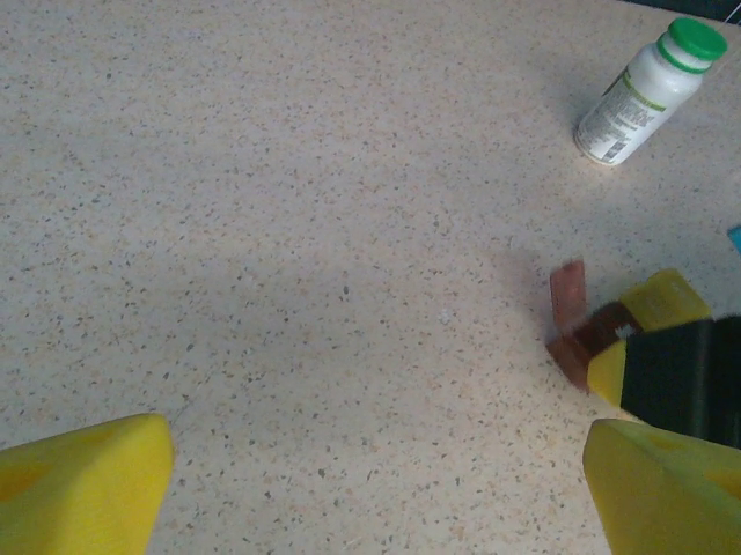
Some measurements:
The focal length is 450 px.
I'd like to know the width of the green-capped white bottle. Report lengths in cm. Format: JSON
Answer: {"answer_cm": 4.9}
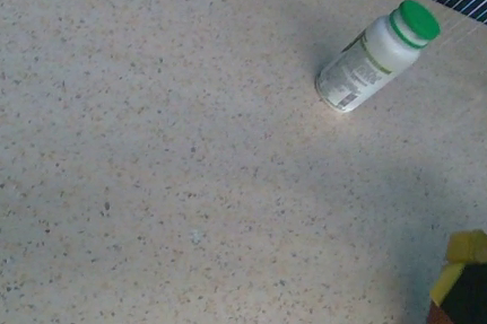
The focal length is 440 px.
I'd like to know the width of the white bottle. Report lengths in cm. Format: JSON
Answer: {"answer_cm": 4.8}
